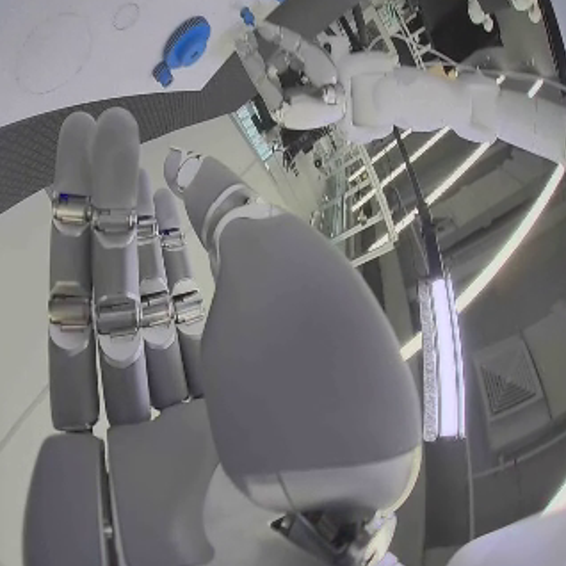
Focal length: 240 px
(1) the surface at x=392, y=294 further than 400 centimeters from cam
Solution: Nope.
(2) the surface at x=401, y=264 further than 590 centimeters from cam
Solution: Nope.
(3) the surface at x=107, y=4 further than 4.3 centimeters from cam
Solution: Yep.
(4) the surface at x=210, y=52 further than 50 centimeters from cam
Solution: Nope.
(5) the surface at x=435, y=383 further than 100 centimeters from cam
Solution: Nope.
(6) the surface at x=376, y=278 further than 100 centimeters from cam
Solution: Yep.
